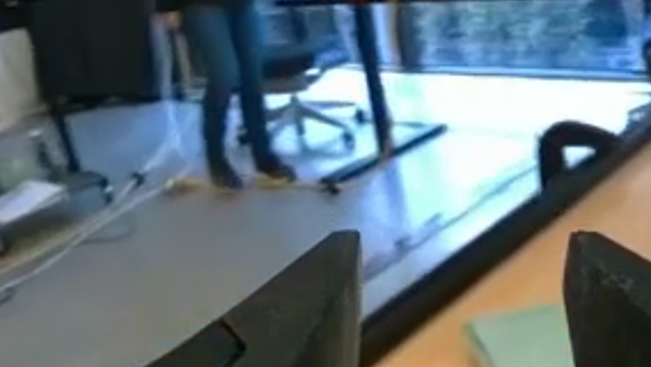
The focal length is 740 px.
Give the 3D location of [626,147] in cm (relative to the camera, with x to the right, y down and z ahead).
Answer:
(28.7, -3.4, 67.8)

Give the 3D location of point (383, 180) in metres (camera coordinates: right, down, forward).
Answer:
(0.245, -0.018, 3.020)

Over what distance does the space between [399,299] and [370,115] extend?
2.895m

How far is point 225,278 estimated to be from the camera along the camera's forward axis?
2501 mm

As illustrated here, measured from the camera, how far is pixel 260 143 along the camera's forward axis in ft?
10.636

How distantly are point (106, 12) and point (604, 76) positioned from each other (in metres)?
2.766

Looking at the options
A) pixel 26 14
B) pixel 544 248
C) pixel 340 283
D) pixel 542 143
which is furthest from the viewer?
pixel 26 14

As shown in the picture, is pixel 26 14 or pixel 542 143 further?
pixel 26 14

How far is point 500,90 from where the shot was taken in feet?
12.177

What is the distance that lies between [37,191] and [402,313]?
10.332 feet

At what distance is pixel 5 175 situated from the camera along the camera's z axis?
350.6cm

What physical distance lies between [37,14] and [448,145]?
1867 mm

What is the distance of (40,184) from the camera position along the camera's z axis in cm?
344.9

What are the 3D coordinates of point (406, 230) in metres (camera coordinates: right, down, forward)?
(0.284, 0.157, 2.542)

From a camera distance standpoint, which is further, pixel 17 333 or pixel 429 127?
pixel 429 127

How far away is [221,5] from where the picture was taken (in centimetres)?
288.6

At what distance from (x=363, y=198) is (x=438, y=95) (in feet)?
3.891

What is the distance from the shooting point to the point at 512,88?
12.065ft

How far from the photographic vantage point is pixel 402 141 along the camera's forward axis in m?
3.352

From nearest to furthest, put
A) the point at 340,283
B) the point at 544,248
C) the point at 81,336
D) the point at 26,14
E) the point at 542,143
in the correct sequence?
the point at 340,283 < the point at 544,248 < the point at 542,143 < the point at 81,336 < the point at 26,14

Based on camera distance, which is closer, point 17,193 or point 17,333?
point 17,333

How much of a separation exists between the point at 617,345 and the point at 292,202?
290.5cm

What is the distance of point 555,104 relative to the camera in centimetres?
332.8
